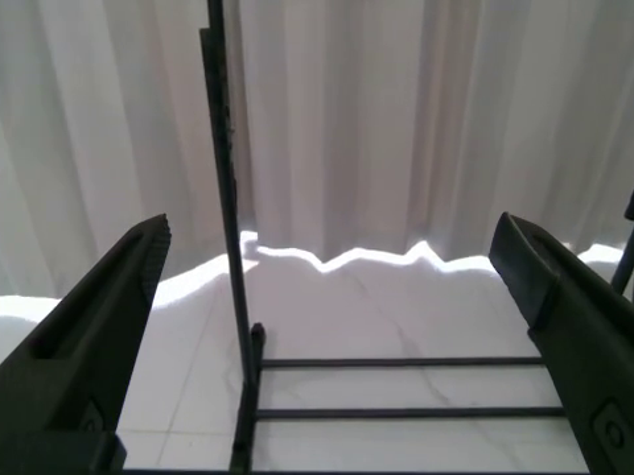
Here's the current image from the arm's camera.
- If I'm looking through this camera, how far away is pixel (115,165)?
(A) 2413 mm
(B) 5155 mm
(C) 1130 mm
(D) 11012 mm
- (C)
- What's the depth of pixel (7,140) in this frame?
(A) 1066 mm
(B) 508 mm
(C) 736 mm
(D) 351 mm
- (A)
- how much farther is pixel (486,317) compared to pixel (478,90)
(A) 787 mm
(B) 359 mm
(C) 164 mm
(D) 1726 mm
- (C)
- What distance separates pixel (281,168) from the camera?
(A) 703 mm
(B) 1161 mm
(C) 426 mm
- (B)
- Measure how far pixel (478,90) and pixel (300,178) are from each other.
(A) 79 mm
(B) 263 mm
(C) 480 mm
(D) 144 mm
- (C)
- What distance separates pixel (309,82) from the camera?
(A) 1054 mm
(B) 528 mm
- (A)
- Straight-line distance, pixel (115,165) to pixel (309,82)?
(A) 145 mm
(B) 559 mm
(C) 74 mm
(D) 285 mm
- (B)
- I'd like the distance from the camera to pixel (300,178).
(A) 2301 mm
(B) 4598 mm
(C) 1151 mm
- (C)
